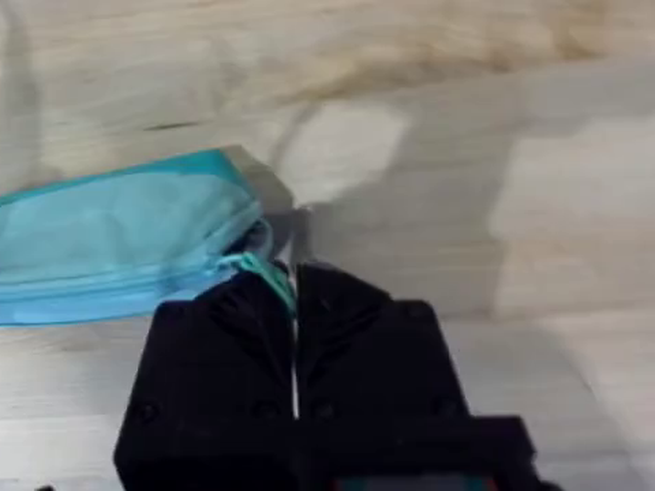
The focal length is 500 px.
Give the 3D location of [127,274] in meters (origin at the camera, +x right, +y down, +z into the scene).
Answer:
(-0.089, 0.013, 0.216)

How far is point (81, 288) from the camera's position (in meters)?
0.210

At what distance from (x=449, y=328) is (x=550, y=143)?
0.116m

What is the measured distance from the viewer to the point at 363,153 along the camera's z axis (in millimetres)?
285

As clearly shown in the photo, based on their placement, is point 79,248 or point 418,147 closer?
point 79,248

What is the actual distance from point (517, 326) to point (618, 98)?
0.433 feet

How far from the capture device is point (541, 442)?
305 mm

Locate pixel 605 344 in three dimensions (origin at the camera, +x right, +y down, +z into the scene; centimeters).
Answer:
(15.4, 5.5, 29.1)

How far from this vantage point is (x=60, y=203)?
9.74 inches

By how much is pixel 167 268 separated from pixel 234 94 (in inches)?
4.81

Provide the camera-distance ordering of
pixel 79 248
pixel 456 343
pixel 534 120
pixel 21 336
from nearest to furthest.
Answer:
pixel 79 248
pixel 534 120
pixel 456 343
pixel 21 336

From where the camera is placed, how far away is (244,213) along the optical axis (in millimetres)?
226

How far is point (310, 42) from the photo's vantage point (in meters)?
0.277

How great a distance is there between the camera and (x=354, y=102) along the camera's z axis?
281 mm

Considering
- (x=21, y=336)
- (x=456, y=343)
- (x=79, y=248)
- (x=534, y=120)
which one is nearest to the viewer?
(x=79, y=248)

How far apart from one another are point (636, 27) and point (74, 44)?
1.017 feet

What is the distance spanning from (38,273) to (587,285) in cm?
28.2

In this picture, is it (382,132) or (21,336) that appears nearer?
(382,132)

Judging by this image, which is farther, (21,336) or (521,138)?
(21,336)

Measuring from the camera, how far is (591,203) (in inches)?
10.98

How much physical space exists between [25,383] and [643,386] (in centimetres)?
38.6

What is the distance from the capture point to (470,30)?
0.885ft

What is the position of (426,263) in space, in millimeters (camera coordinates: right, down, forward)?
(56, 11, 292)
